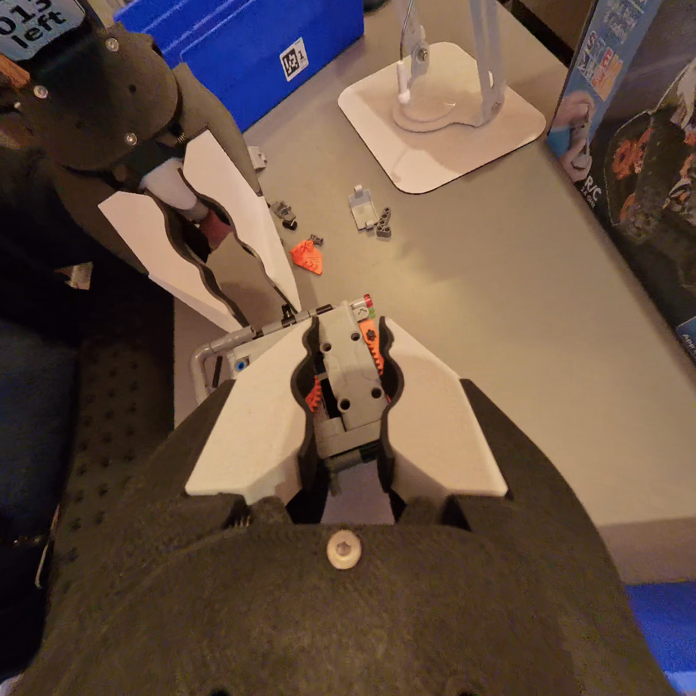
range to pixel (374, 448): 13.5 centimeters
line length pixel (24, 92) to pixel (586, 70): 36.3 centimeters
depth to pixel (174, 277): 15.4 centimeters
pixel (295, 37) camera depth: 37.7 centimeters
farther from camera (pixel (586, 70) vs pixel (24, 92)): Pixel (586, 70)
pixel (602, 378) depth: 21.3 centimeters
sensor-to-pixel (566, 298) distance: 23.9 centimeters
